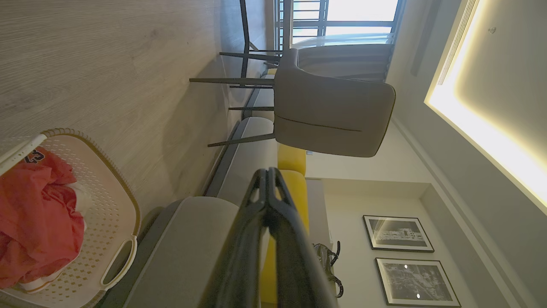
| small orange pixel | not found |
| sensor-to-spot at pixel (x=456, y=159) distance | 2.44 meters |
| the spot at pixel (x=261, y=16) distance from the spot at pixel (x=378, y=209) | 2.86 meters |
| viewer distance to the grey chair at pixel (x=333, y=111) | 0.96 meters |
